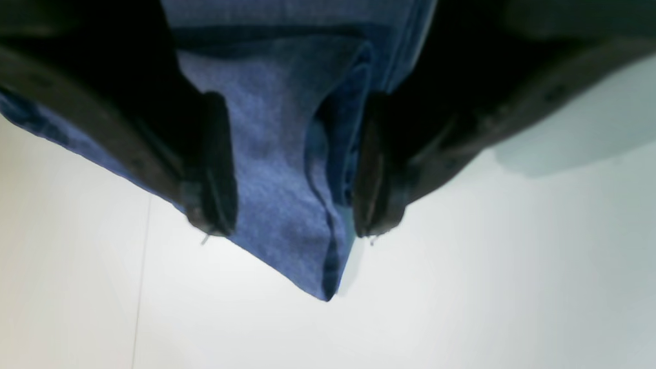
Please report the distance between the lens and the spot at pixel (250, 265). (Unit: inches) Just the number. 8.9
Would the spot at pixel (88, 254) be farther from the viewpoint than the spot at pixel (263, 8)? Yes
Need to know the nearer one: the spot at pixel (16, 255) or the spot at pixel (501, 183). spot at pixel (501, 183)
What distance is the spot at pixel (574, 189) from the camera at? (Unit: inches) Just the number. 5.5
